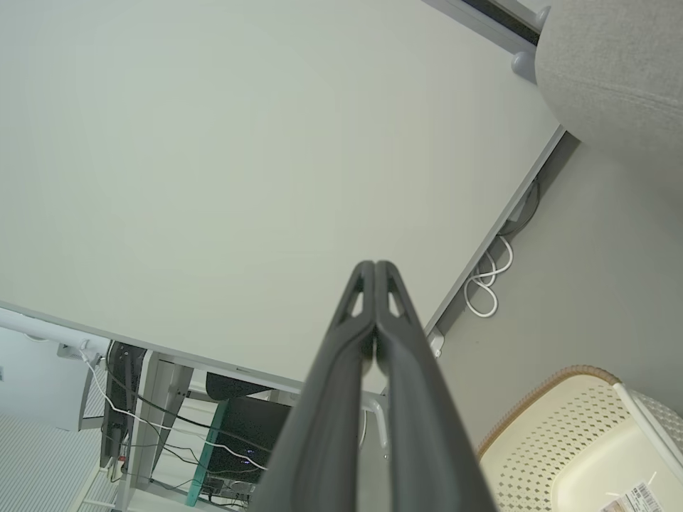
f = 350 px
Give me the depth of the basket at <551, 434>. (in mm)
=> 454 millimetres.
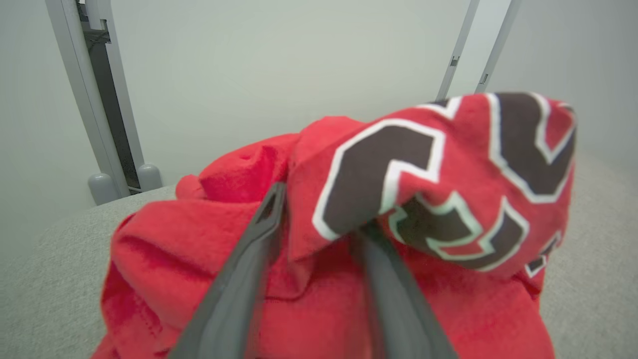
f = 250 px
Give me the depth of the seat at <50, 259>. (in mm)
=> 187 millimetres.
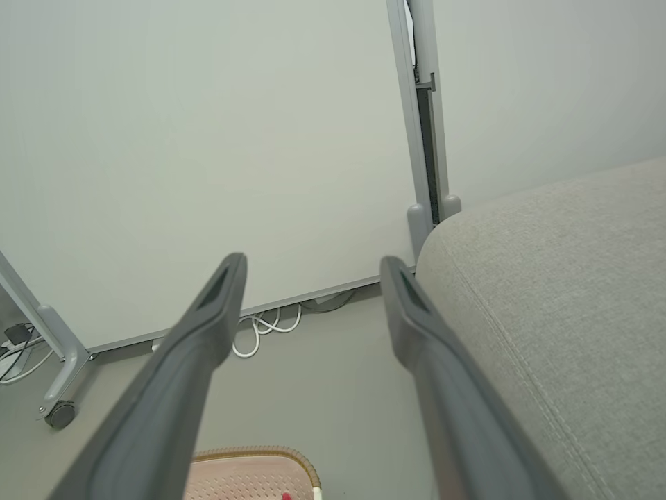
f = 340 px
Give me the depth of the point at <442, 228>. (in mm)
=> 486 millimetres.
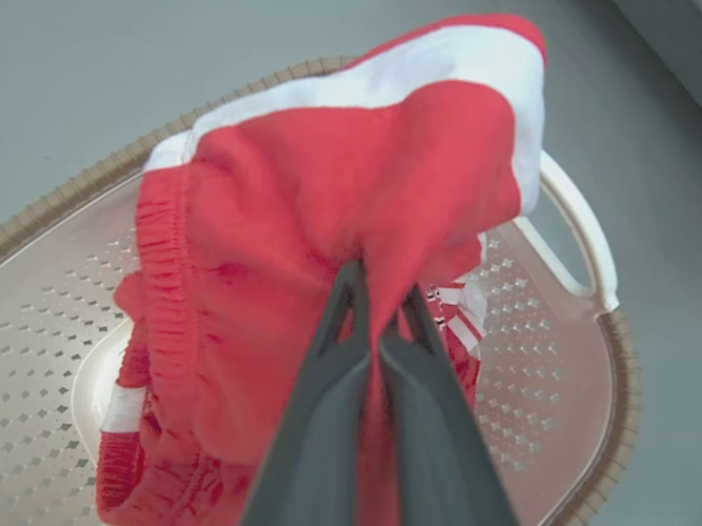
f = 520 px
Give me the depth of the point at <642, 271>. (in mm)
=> 372 millimetres.
